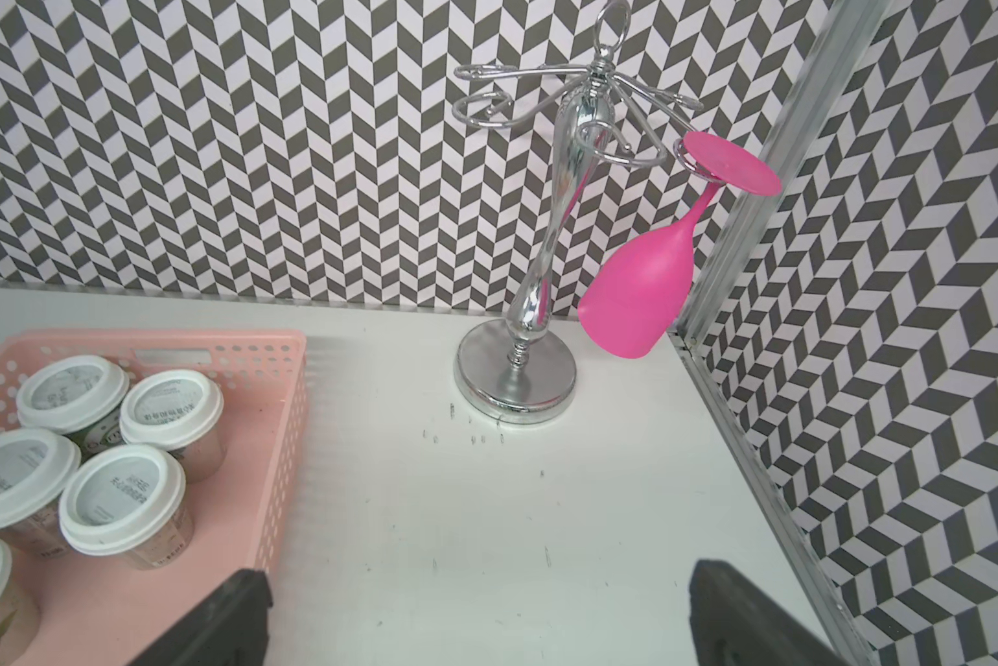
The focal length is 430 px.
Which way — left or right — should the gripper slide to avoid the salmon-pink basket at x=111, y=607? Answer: right
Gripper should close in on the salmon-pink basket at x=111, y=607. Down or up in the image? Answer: down
